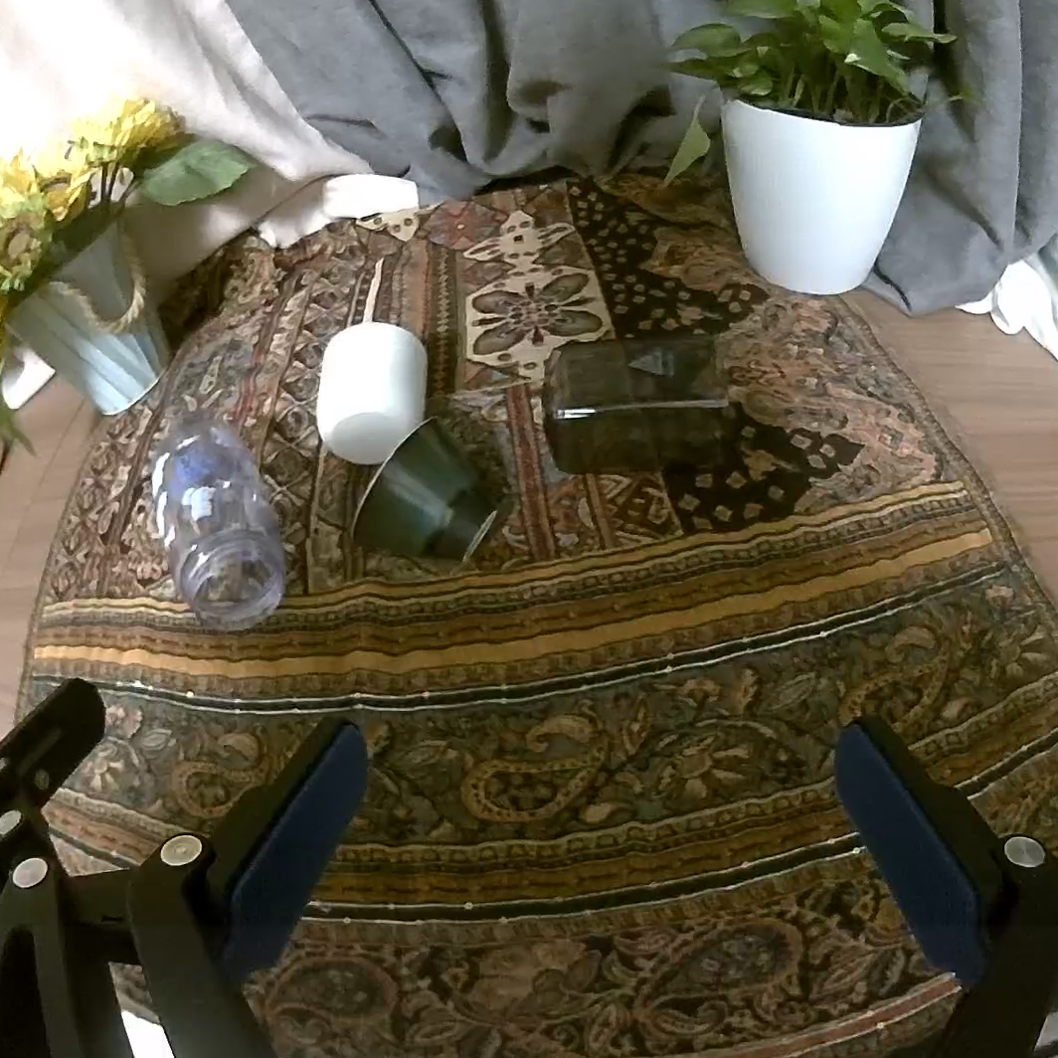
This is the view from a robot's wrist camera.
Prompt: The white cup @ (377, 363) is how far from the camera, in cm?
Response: 32.2 cm.

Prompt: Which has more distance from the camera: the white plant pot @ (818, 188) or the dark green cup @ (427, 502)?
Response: The white plant pot.

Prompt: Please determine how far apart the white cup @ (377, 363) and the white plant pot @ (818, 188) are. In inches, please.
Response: 11.8 in.

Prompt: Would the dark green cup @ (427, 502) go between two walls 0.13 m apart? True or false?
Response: True.

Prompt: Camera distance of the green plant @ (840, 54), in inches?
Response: 10.4 in.

